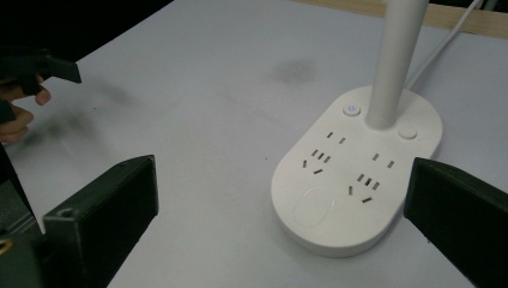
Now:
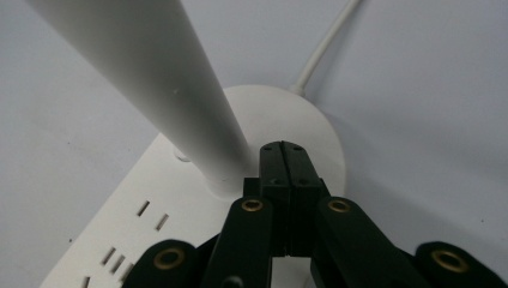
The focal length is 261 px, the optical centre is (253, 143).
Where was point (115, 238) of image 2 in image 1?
[316, 146]
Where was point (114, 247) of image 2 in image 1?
[317, 149]
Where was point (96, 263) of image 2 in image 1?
[308, 155]
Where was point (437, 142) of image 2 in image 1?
[496, 126]
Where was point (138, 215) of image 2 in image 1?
[327, 137]
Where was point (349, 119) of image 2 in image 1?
[437, 111]
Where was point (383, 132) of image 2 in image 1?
[460, 119]
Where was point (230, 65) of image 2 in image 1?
[356, 78]
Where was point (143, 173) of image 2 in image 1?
[326, 120]
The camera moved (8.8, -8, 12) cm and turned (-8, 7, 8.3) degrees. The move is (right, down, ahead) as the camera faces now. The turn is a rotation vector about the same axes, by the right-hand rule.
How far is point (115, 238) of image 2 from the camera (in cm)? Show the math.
Match in image 1: (316, 146)
Lens distortion: small
Corrected for the turn = (316, 146) rotated by (8, -7, -8.3) degrees = (281, 103)
Parallax in x = 281 − 115 = 166 px
Pixels from centre = 281 − 253 = 28 px
Depth = (focal length × move right − pixels from centre × move ahead) / parallax = (261 × 8.8 − 28 × 12) / 166 = (2296.8 − 336) / 166 = 1960.8 / 166 = 11.8 cm
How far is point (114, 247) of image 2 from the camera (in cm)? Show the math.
Match in image 1: (317, 149)
Lens distortion: small
Corrected for the turn = (317, 149) rotated by (8, -7, -8.3) degrees = (282, 106)
Parallax in x = 282 − 114 = 168 px
Pixels from centre = 282 − 253 = 29 px
Depth = (focal length × move right − pixels from centre × move ahead) / parallax = (261 × 8.8 − 29 × 12) / 168 = (2296.8 − 348) / 168 = 1948.8 / 168 = 11.6 cm
